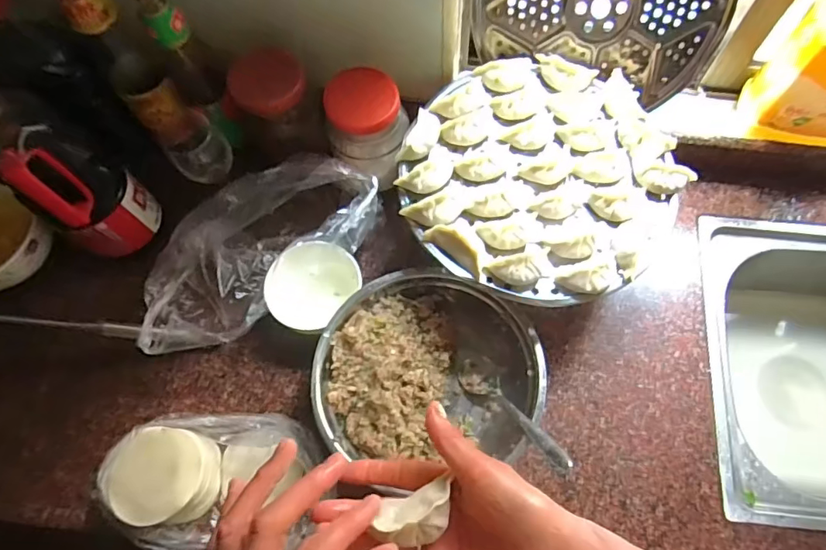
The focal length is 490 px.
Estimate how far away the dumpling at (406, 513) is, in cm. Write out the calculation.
Opposite edges: (369, 533), (450, 500)
Actual size ~ 5.6 cm
Size in pixels = sqrt((450 - 369)**2 + (533 - 500)**2) = 87 px
Distance = focal length * actual size / size in pixels = 490 * 5.6 / 87 = 31.5 cm
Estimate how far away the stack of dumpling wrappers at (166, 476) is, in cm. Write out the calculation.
Opposite edges: (97, 476), (221, 476)
Actual size ~ 12.9 cm
Size in pixels = 221 - 97 = 124 px
Distance = focal length * actual size / size in pixels = 490 * 12.9 / 124 = 51.0 cm
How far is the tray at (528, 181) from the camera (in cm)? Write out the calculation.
Opposite edges: (395, 179), (697, 179)
Actual size ~ 33.6 cm
Size in pixels = 697 - 395 = 302 px
Distance = focal length * actual size / size in pixels = 490 * 33.6 / 302 = 54.5 cm
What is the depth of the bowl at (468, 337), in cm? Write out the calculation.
Opposite edges: (310, 368), (547, 368)
Actual size ~ 26.8 cm
Size in pixels = 547 - 310 = 237 px
Distance = focal length * actual size / size in pixels = 490 * 26.8 / 237 = 55.4 cm
